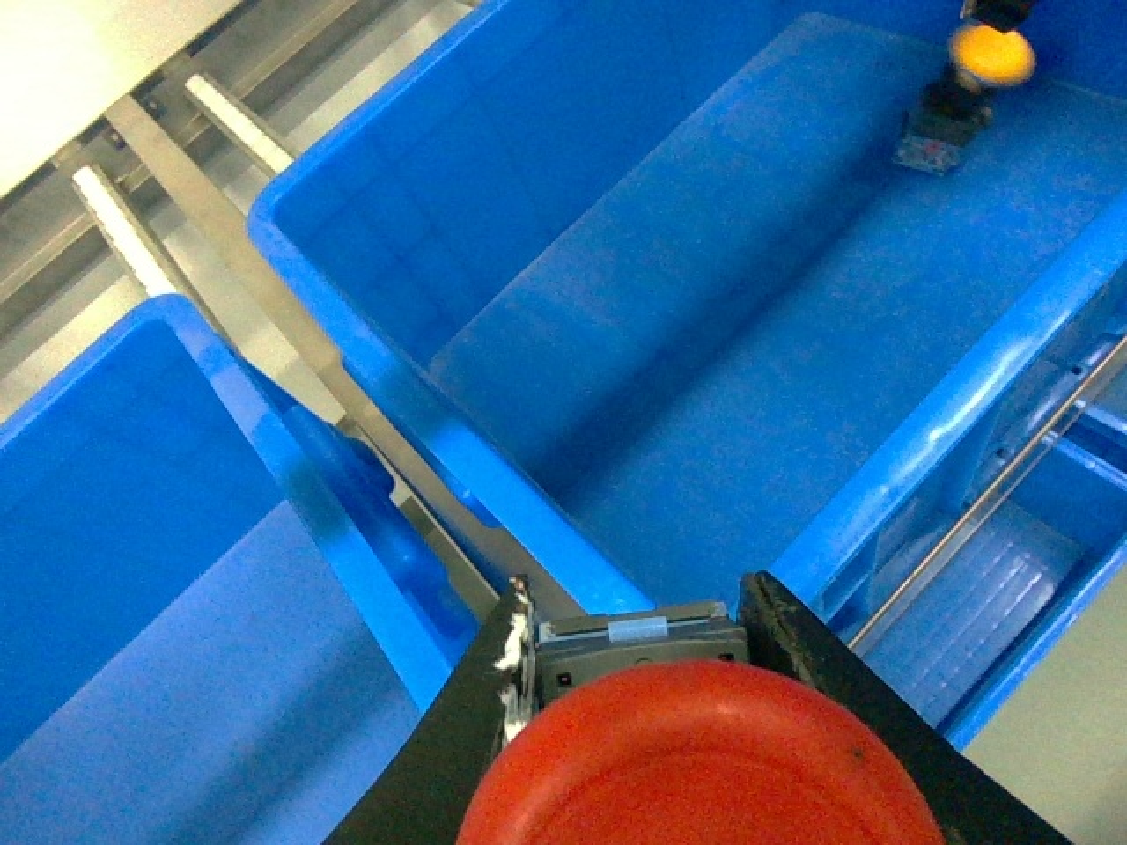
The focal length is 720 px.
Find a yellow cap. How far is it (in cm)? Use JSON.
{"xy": [999, 60], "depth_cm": 37.8}
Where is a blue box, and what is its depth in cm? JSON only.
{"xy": [620, 254], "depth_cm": 47.5}
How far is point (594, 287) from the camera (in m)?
0.469
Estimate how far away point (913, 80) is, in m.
0.465
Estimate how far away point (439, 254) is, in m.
0.433
